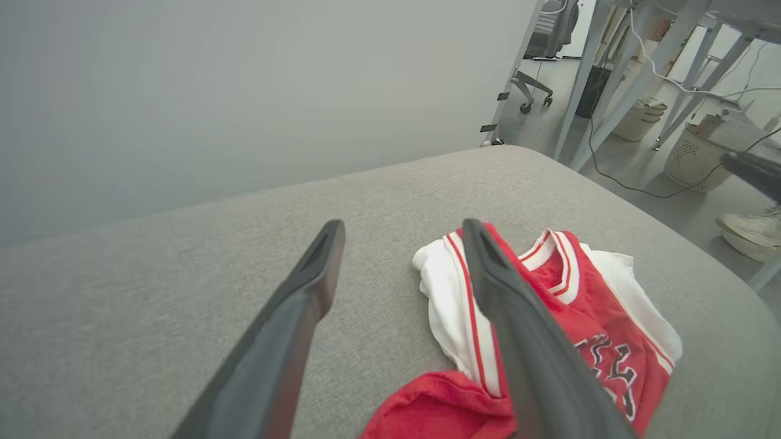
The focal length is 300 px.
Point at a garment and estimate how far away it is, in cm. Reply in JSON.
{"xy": [614, 325], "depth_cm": 25.6}
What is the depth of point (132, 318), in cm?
21.5
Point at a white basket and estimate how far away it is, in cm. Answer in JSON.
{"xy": [695, 154], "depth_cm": 157.0}
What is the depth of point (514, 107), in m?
1.987
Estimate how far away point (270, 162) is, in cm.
58.5
